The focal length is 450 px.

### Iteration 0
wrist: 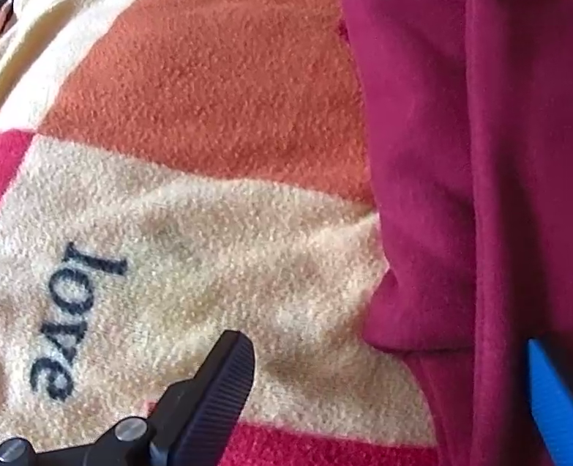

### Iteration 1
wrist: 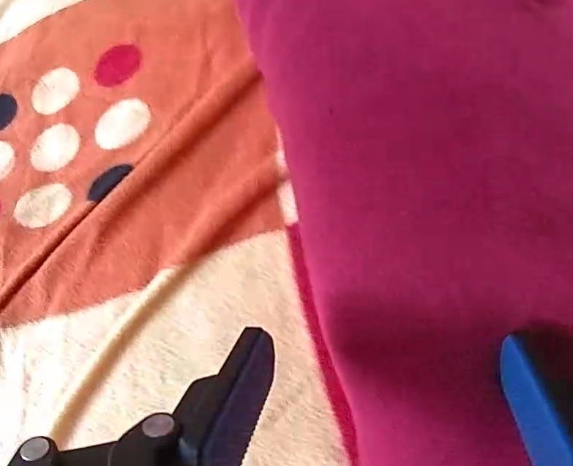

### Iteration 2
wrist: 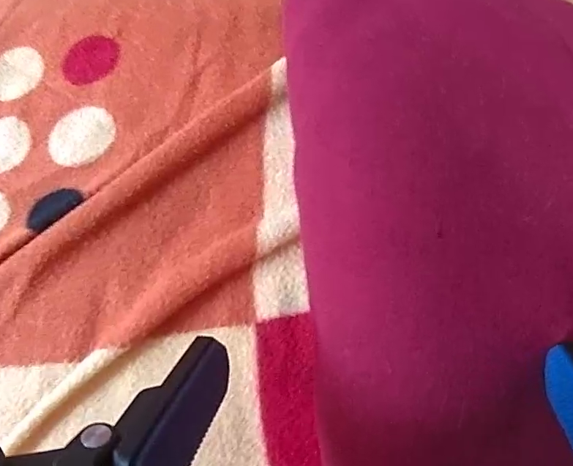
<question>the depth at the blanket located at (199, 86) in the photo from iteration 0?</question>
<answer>Somewhere near 16 cm.</answer>
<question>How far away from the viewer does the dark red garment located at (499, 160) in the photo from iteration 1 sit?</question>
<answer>About 13 cm from the camera.</answer>
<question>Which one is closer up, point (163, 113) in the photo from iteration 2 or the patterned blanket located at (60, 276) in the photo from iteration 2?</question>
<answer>The patterned blanket located at (60, 276) in the photo from iteration 2 is in front.</answer>
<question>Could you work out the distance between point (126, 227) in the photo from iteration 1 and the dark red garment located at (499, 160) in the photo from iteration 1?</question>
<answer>approx 18 cm</answer>
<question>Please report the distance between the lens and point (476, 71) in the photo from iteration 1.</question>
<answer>It's roughly 14 cm from the lens.</answer>
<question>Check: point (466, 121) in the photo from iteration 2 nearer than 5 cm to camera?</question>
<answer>no</answer>
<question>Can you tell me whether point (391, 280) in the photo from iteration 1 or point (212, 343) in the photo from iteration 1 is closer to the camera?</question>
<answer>The closer one is point (391, 280) in the photo from iteration 1.</answer>
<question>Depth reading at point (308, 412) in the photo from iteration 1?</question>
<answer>That's 16 cm.</answer>
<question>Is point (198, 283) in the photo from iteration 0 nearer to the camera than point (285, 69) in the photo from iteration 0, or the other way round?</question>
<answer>Should be point (198, 283) in the photo from iteration 0.</answer>
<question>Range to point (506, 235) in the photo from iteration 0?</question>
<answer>Somewhere near 11 cm.</answer>
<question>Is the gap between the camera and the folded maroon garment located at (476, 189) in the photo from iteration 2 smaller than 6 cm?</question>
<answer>no</answer>
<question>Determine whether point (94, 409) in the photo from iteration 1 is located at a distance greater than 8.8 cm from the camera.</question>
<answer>yes</answer>
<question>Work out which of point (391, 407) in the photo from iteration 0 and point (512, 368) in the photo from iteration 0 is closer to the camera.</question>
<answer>It's point (512, 368) in the photo from iteration 0.</answer>
